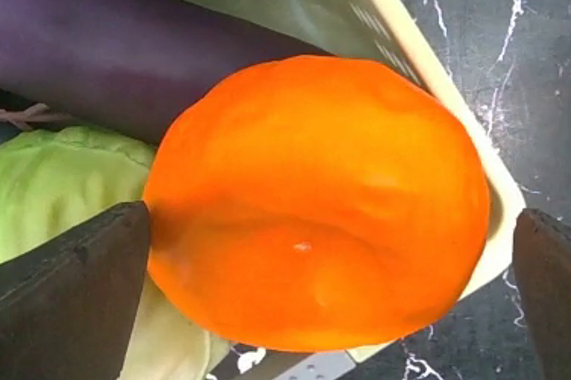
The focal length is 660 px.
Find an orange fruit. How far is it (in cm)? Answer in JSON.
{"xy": [316, 189], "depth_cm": 12.8}
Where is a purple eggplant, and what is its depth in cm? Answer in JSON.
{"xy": [88, 44], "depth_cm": 17.0}
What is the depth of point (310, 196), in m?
0.13
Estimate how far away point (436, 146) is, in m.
0.13
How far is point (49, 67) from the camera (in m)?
0.17
